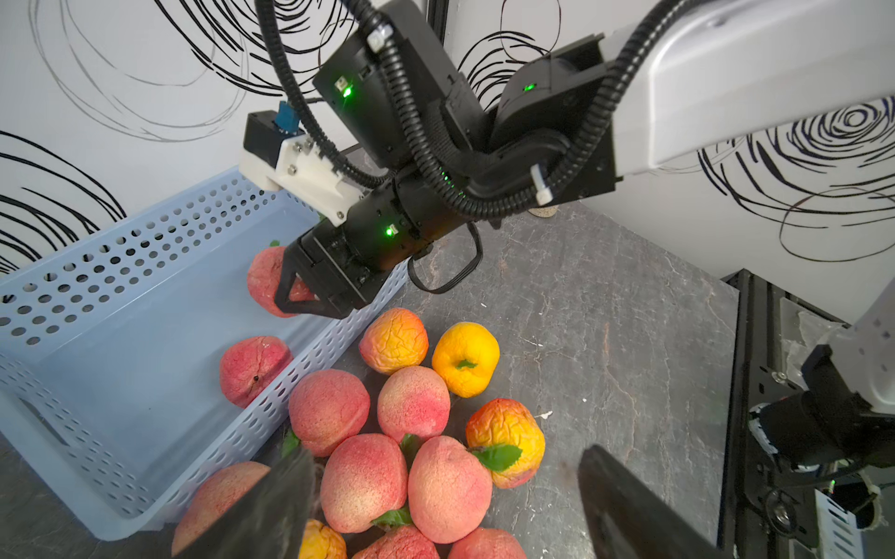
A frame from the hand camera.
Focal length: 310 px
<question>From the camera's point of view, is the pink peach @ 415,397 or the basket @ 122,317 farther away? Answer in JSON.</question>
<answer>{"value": "basket"}</answer>
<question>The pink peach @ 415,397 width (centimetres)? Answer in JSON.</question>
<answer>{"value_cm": 6.5}</answer>
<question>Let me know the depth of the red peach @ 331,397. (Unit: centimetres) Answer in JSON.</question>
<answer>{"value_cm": 27.0}</answer>
